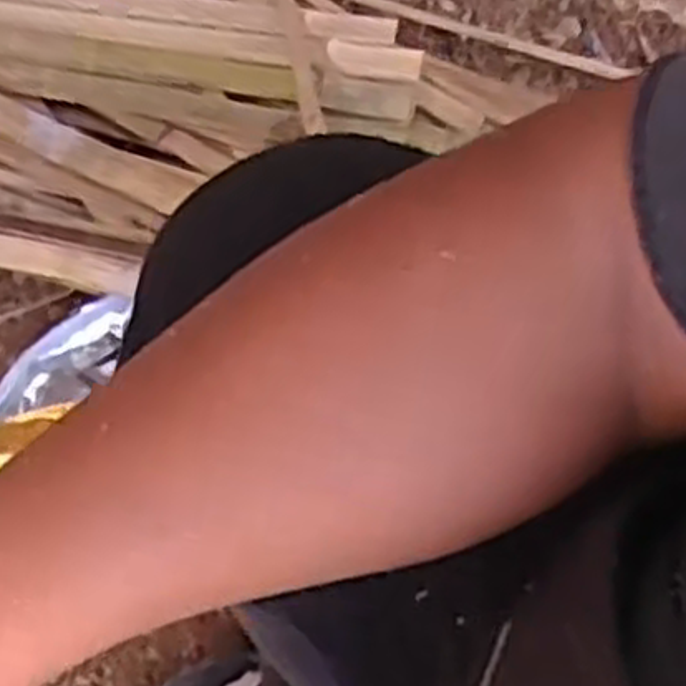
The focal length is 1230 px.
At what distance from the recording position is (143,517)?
344 millimetres

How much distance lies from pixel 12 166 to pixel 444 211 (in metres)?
0.59

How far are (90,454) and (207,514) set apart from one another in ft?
0.12

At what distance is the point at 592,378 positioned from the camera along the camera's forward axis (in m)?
0.34

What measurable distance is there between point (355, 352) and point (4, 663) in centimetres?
13.6

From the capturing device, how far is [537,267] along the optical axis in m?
0.33

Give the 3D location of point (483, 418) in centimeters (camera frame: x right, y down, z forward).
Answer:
(3.8, 2.0, 34.0)

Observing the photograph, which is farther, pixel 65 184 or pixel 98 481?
pixel 65 184

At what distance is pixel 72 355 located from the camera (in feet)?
2.79

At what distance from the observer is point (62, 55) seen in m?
0.87

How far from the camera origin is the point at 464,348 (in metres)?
0.33

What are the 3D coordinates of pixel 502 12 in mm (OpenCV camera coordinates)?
(131, -271, 999)

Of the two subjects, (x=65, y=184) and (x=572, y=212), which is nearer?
(x=572, y=212)

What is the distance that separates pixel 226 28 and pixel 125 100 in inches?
3.54

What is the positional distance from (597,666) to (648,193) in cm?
11.7

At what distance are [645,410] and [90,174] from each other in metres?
0.57

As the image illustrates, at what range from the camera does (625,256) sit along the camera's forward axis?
0.34 meters

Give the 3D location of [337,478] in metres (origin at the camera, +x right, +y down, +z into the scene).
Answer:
(-0.002, 0.037, 0.341)

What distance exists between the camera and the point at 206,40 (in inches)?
34.39

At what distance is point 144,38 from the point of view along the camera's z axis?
2.867 feet
